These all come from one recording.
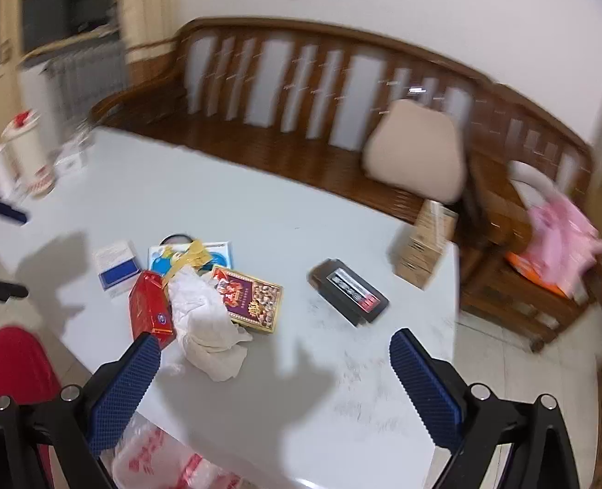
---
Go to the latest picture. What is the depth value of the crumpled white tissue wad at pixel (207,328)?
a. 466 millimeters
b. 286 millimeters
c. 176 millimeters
b
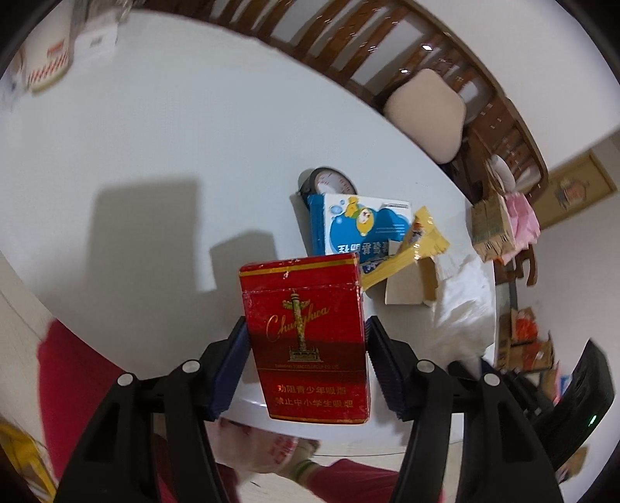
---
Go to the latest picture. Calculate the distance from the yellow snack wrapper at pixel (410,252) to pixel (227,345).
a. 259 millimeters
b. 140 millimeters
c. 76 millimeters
b
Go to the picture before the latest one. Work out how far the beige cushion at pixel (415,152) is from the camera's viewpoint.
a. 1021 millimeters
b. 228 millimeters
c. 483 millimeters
a
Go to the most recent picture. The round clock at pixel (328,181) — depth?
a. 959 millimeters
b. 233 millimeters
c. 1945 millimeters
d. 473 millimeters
b
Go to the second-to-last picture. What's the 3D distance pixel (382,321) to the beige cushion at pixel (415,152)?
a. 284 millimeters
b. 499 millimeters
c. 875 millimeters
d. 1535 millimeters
c
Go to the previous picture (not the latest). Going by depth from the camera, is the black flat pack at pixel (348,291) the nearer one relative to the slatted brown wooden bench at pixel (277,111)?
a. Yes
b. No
a
